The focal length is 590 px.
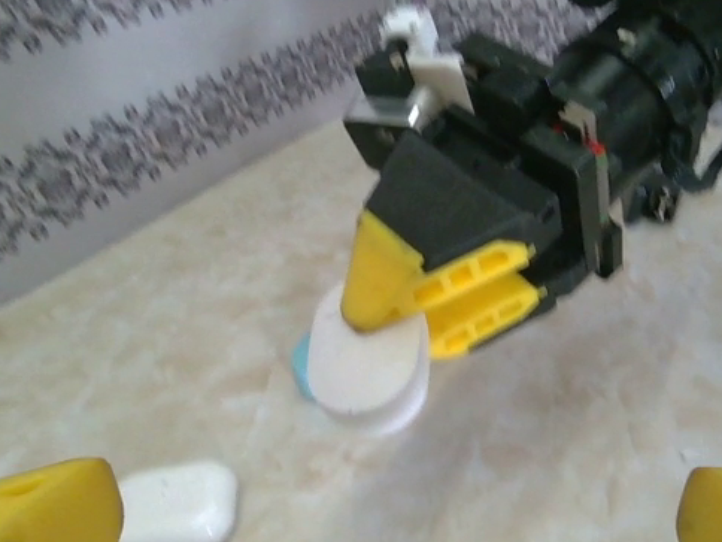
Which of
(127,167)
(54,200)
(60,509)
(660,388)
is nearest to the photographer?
(60,509)

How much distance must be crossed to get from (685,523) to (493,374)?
0.245m

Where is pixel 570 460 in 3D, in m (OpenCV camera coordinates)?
(0.102, 0.092, 0.278)

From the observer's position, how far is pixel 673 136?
208 mm

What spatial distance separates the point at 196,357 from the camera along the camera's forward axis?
1.277 ft

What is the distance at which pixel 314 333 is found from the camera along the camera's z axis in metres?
0.213

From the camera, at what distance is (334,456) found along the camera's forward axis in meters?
0.303

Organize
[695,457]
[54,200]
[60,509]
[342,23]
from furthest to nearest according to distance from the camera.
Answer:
1. [342,23]
2. [54,200]
3. [695,457]
4. [60,509]

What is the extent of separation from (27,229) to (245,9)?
0.309 m

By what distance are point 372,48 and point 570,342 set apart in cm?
58.1

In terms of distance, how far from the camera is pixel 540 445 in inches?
11.34

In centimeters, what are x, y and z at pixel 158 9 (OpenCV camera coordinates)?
(-18.2, -23.5, 54.0)

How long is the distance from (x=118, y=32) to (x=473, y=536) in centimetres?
48.7

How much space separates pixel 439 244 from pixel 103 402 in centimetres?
27.2

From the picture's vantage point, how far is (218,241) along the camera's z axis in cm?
52.1

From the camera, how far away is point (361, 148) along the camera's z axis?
285 mm

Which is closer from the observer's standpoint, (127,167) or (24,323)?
(24,323)

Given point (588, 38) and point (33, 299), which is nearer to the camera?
point (588, 38)

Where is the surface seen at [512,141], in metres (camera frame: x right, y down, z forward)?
(0.051, -0.044, 0.196)

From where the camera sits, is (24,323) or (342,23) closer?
(24,323)

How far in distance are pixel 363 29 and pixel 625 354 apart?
0.598 meters

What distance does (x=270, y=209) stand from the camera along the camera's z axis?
560mm

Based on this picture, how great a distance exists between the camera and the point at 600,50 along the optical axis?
20.9 cm
